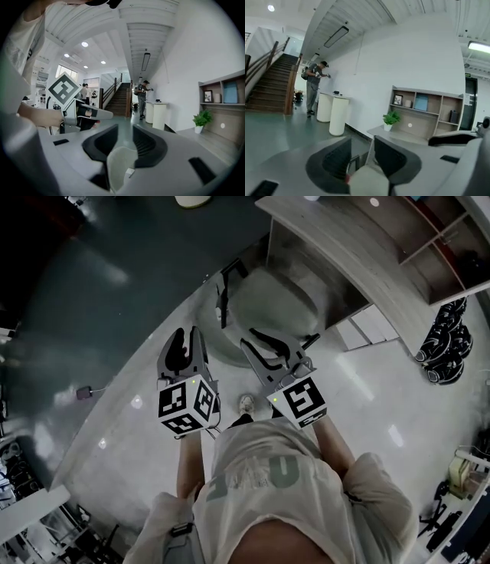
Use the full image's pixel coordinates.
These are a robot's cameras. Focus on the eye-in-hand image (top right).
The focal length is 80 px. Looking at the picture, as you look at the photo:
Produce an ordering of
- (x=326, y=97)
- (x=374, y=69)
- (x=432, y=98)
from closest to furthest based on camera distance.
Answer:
(x=432, y=98) < (x=374, y=69) < (x=326, y=97)

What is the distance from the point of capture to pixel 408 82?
3.376 ft

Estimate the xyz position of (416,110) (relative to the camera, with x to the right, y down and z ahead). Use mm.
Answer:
(632, 167, 908)

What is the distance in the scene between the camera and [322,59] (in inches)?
150.09

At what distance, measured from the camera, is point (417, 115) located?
900mm

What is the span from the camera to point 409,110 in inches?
38.14

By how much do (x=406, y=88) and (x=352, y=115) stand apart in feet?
4.09

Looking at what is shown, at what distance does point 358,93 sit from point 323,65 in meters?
1.46

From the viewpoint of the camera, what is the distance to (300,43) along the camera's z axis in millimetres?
3348

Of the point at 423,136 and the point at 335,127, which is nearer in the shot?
the point at 423,136

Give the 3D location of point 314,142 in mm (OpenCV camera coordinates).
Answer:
(-822, 703, 957)

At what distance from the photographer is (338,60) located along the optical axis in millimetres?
2501

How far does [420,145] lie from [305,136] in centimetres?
164.2

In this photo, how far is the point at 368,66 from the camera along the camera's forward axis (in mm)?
1553

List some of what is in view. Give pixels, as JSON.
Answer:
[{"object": "staircase", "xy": [271, 85]}, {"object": "pale chair", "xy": [368, 192]}]

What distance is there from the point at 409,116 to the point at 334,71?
2689mm

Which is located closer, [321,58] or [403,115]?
[403,115]

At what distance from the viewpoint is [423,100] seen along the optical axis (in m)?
0.84
